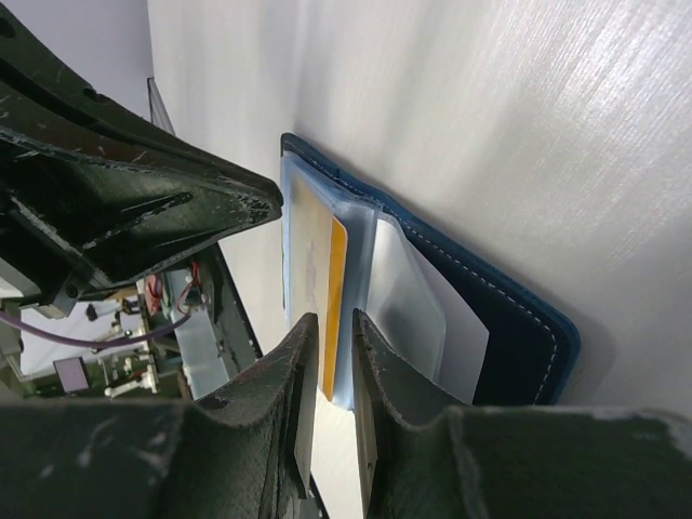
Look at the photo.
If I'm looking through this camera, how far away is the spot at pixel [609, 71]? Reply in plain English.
73 mm from the camera.
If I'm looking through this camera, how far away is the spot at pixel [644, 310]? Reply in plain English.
Its depth is about 75 mm.
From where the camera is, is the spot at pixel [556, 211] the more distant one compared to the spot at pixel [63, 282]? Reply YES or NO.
NO.
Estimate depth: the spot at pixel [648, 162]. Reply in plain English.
Close to 71 mm.
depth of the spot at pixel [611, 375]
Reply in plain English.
It's roughly 83 mm from the lens.
